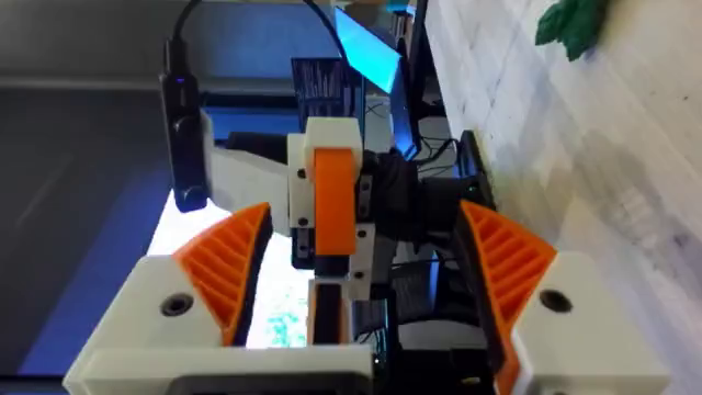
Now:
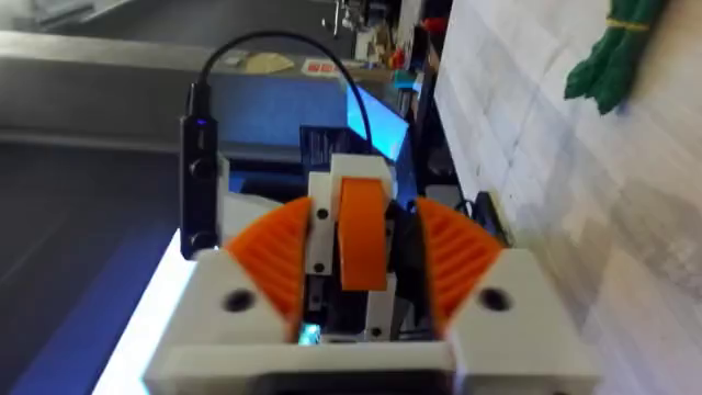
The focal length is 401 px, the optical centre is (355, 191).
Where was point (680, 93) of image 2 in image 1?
[640, 43]
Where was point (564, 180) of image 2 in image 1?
[537, 124]
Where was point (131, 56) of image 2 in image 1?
out of view
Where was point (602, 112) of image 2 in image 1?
[570, 58]
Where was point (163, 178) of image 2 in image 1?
[159, 118]
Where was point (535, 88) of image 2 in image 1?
[516, 25]
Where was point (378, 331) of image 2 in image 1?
[361, 274]
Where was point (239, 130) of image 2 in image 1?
[230, 64]
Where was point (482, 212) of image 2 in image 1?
[466, 150]
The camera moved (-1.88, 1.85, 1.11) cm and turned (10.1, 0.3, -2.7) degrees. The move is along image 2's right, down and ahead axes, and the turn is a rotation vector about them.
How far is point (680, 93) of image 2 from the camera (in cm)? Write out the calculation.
Match in image 1: (640, 43)
Lens distortion: small
With the camera's turn undone = (640, 43) rotated by (-10.1, -0.3, 2.7) degrees = (629, 132)
Parallax in x = 629 - 680 = -51 px
Pixels from centre = 629 - 355 = 274 px
Depth = (focal length * move right - pixels from centre * move ahead) / parallax = (401 * (-1.88) - 274 * 1.11) / (-51) = (-753.88 - 304.14) / (-51) = -1058.02 / (-51) = 20.7 cm
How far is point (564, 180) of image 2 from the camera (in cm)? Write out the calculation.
Match in image 1: (537, 124)
Lens distortion: small
With the camera's turn undone = (537, 124) rotated by (-10.1, -0.3, 2.7) degrees = (534, 204)
Parallax in x = 534 - 564 = -30 px
Pixels from centre = 534 - 355 = 179 px
Depth = (focal length * move right - pixels from centre * move ahead) / parallax = (401 * (-1.88) - 179 * 1.11) / (-30) = (-753.88 - 198.69) / (-30) = -952.57 / (-30) = 31.8 cm
